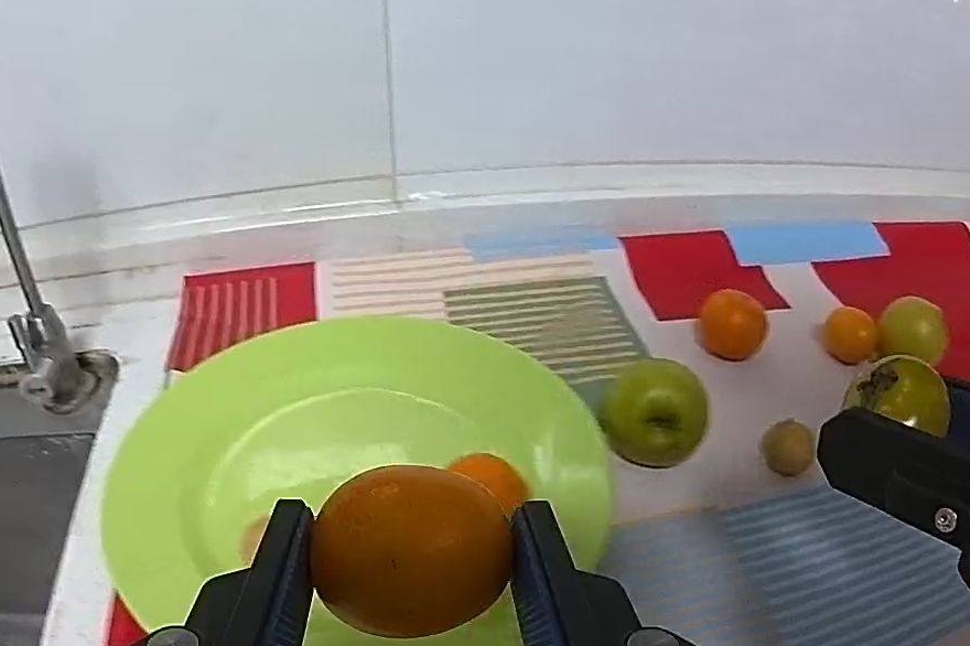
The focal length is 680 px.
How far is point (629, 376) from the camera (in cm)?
29.2
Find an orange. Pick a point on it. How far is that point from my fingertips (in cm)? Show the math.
Where the fingertips would meet: at (410, 523), depth: about 13.1 cm
Orange: at (411, 552), depth: about 10.5 cm
Ahead = object depth - fingertip depth = 10.5 - 13.1 = -2.6 cm
Right of the fingertips: about 0.0 cm
Down from the fingertips: about -0.2 cm
Straight-line distance = sqrt(ahead^2 + right^2 + down^2) = sqrt((-2.6)^2 + 0.0^2 + (-0.2)^2) = 2.6 cm
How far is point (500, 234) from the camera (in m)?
0.448
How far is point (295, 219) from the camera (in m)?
0.429
